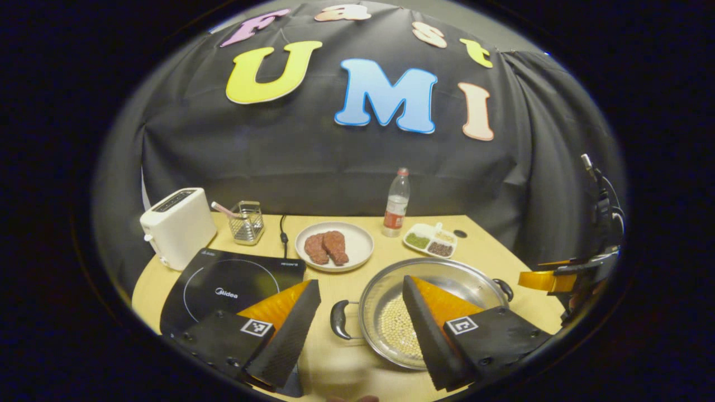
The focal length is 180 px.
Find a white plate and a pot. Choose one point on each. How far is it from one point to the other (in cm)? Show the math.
White plate: at (358, 239), depth ≈ 52.9 cm
Pot: at (487, 292), depth ≈ 24.8 cm
Difference in the image plane ≈ 27.8 cm
Depth difference = 52.9 - 24.8 = 28.1 cm
Total distance = sqrt(difference in the image plane^2 + depth difference^2) = sqrt(27.8^2 + 28.1^2) = 39.5 cm
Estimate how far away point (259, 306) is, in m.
0.090
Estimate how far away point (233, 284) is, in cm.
25.1
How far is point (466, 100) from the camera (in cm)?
53.1
